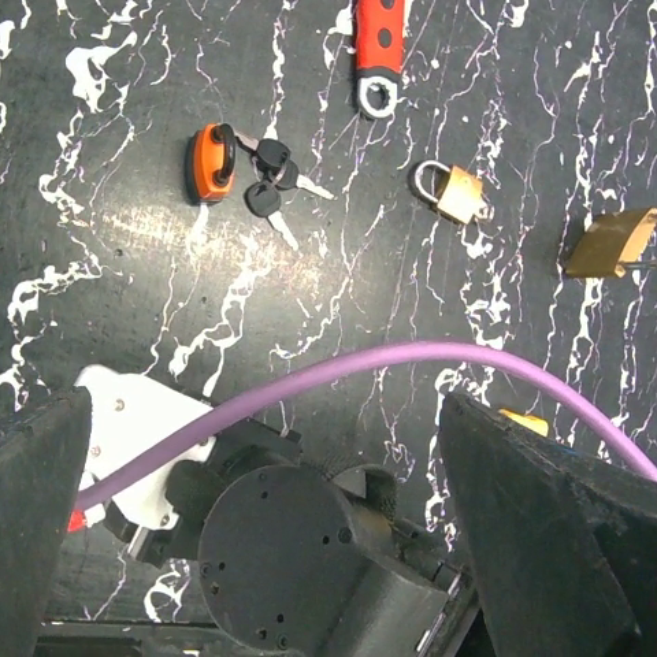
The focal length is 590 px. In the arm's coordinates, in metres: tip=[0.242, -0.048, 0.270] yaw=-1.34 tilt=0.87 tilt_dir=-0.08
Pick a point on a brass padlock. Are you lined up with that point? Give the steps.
Brass padlock: pixel (609, 247)
Going straight down, the gripper lands at: (134, 336)
Offset right in the image ≈ 0.377 m
Offset up in the image ≈ 0.067 m
Image right, in the arm's axes = (cos(yaw), sin(yaw)) = (cos(-1.34), sin(-1.34)) = (0.229, -0.973)
Image up, in the arm's axes = (-sin(yaw), cos(yaw)) = (0.973, 0.229)
Move = offset right × image right + offset up × image up = 0.377 × (0.229, -0.973) + 0.067 × (0.973, 0.229) = (0.152, -0.351) m
Goal = tip + move = (0.242, -0.048) + (0.152, -0.351) = (0.394, -0.399) m
Distance to move = √(0.152² + (-0.351)²) = 0.382 m
Lined up (within 0.02 m)? 0.382 ≥ 0.02, so no
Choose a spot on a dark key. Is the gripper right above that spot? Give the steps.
Dark key: pixel (263, 199)
Going straight down, the gripper lands at: (134, 336)
Offset right in the image ≈ 0.089 m
Offset up in the image ≈ 0.094 m
Image right, in the arm's axes = (cos(yaw), sin(yaw)) = (cos(-1.34), sin(-1.34)) = (0.229, -0.973)
Image up, in the arm's axes = (-sin(yaw), cos(yaw)) = (0.973, 0.229)
Move = offset right × image right + offset up × image up = 0.089 × (0.229, -0.973) + 0.094 × (0.973, 0.229) = (0.112, -0.065) m
Goal = tip + move = (0.242, -0.048) + (0.112, -0.065) = (0.354, -0.113) m
Distance to move = √(0.112² + (-0.065)²) = 0.129 m
Lined up (within 0.02 m)? 0.129 ≥ 0.02, so no
